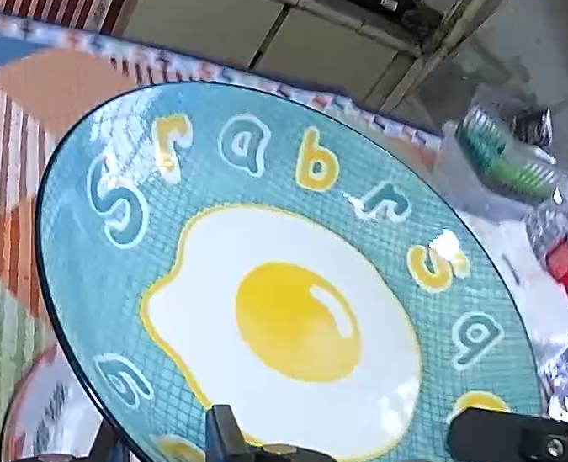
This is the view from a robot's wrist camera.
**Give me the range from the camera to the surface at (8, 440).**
approximately 24.4 cm

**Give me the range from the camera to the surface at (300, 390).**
approximately 19.8 cm

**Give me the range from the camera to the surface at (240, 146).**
approximately 24.5 cm

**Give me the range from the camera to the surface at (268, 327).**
approximately 20.7 cm

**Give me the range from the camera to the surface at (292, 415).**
approximately 18.9 cm

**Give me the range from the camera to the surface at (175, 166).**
approximately 22.1 cm

